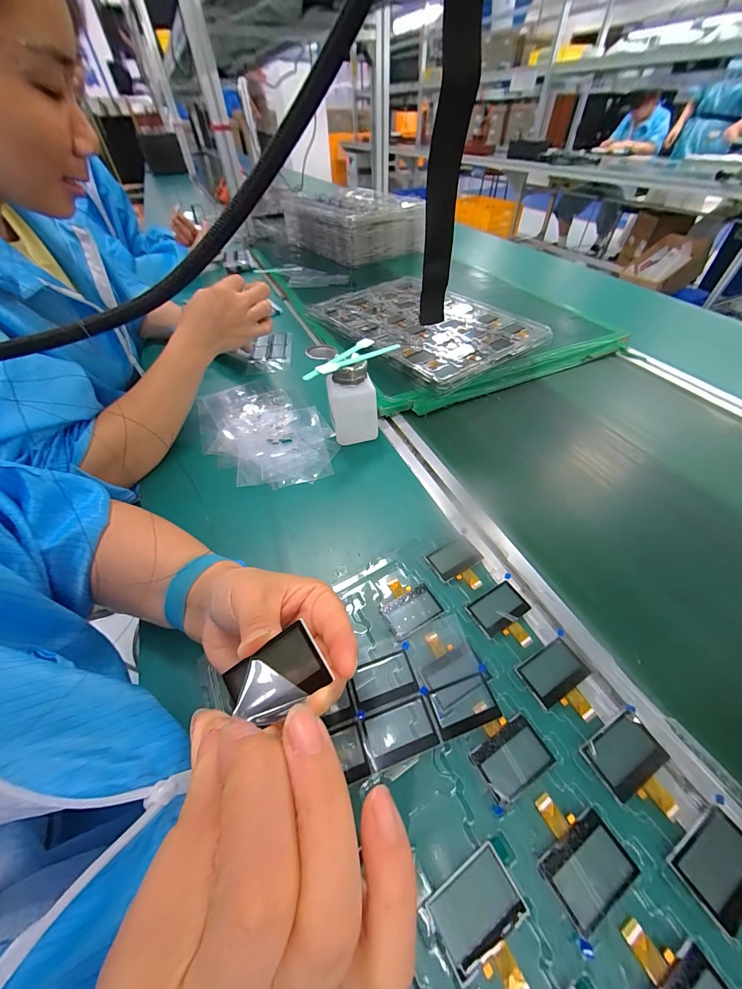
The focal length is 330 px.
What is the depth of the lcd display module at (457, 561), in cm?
29.9
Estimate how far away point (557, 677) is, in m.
0.234
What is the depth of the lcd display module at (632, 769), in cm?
20.4
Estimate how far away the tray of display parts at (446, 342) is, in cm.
59.5
